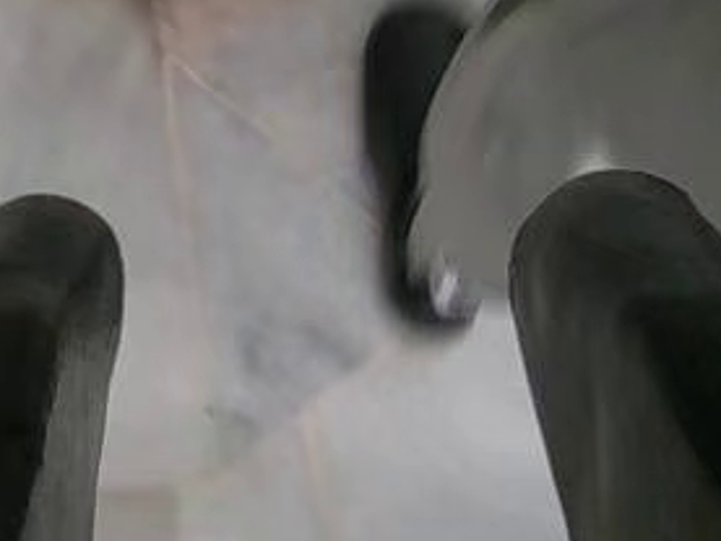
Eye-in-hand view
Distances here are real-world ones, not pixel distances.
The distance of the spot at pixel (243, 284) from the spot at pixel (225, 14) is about 0.158 m.
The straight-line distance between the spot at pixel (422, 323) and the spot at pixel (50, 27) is 0.276 m.
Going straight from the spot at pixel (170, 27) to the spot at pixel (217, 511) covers 0.299 m.
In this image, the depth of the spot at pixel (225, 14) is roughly 0.575 m.
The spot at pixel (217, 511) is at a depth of 0.658 m.
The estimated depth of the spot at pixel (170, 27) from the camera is 0.575 m.
